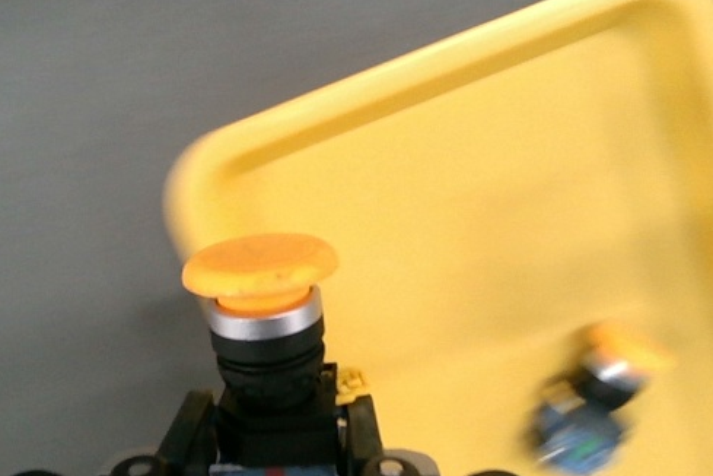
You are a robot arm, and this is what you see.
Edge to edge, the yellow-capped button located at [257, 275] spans 36 millimetres.
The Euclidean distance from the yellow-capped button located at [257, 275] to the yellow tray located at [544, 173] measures 208 millimetres.
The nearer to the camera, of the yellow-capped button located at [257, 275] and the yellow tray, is the yellow-capped button.
